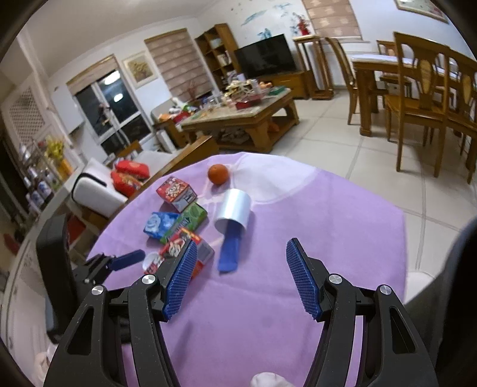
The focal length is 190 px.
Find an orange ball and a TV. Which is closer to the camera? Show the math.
Orange ball: at (217, 174), depth ~ 32.3 cm
TV: at (267, 57), depth ~ 260.1 cm
Depths: 32.3 < 260.1
Answer: orange ball
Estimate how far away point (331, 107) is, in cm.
216.3
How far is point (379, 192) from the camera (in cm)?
98.6
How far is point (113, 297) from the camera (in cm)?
6.5
